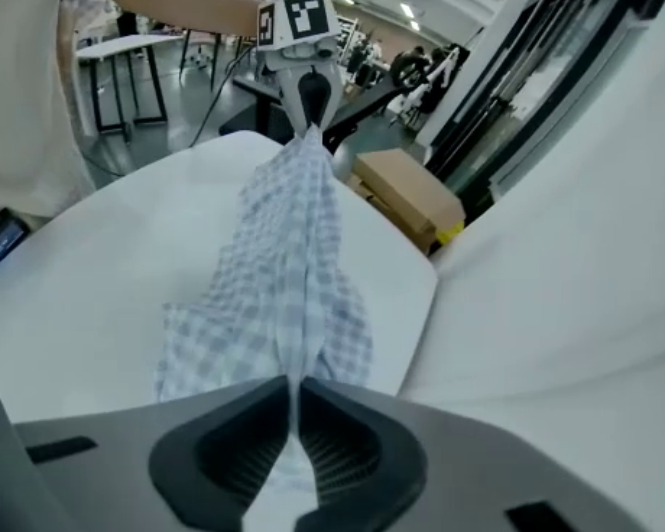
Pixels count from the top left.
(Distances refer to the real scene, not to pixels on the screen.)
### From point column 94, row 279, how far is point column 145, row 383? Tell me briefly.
Somewhere around 16.3 cm.

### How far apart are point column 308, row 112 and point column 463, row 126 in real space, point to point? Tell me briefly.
About 269.9 cm, straight-line.

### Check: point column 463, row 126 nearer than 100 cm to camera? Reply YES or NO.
NO.

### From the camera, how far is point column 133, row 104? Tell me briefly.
Around 134.8 cm.

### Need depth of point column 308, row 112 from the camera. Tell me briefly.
Close to 27.3 cm.

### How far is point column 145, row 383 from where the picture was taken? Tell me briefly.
The depth is 17.5 cm.

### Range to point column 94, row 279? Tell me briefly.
Point column 94, row 279 sits about 19.1 cm away.

